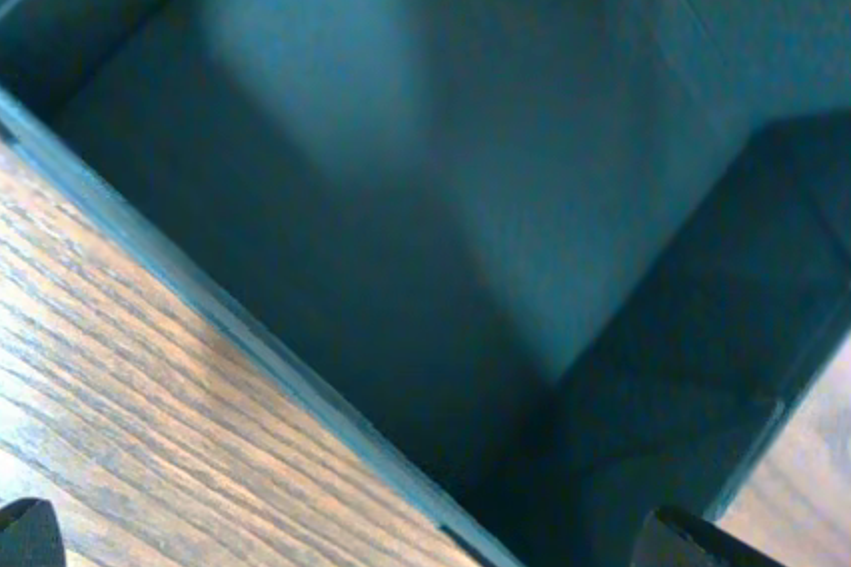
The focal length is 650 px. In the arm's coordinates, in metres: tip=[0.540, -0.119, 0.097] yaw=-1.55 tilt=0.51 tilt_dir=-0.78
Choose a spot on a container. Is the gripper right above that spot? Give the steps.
Container: at (530, 182)
Spot straight below the gripper: (205, 384)
Error right in the picture ≈ 0.109 m
Error up in the picture ≈ 0.063 m
Picture right, in the arm's axes = (cos(yaw), sin(yaw)) = (cos(-1.55), sin(-1.55)) = (0.021, -1.000)
Picture up, in the arm's axes = (-sin(yaw), cos(yaw)) = (1.000, 0.021)
Move = error right × picture right + error up × picture up = 0.109 × (0.021, -1.000) + 0.063 × (1.000, 0.021) = (0.065, -0.108) m
New position = tip + move = (0.540, -0.119) + (0.065, -0.108) = (0.605, -0.227) m
Distance to move = √(0.065² + (-0.108)²) = 0.126 m
Lined up (within 0.02 m)? 0.126 ≥ 0.02, so no
